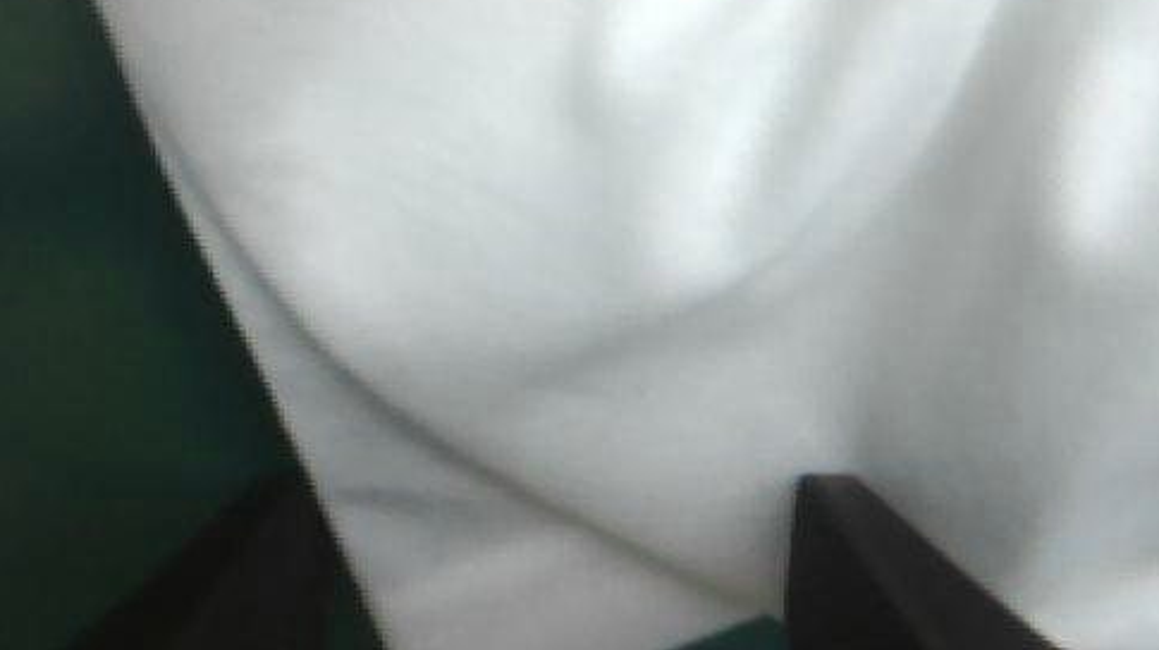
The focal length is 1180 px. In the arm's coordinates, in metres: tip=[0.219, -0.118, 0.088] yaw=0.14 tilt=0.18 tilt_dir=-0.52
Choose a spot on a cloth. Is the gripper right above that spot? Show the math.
Cloth: pixel (672, 123)
Where the gripper would land: (561, 524)
Gap right in the image ≈ 0.011 m
Gap up in the image ≈ 0.046 m
Image right, in the arm's axes = (cos(yaw), sin(yaw)) = (cos(0.14), sin(0.14)) = (0.990, 0.140)
Image up, in the arm's axes = (-sin(yaw), cos(yaw)) = (-0.140, 0.990)
Move = gap right * image right + gap up * image up = 0.011 * (0.990, 0.140) + 0.046 * (-0.140, 0.990) = (0.004, 0.047) m
New position = tip + move = (0.219, -0.118) + (0.004, 0.047) = (0.223, -0.071) m
Length of the move = sqrt(0.004^2 + 0.047^2) = 0.047 m
Lined up (within 0.02 m)? 0.047 >= 0.02, so no
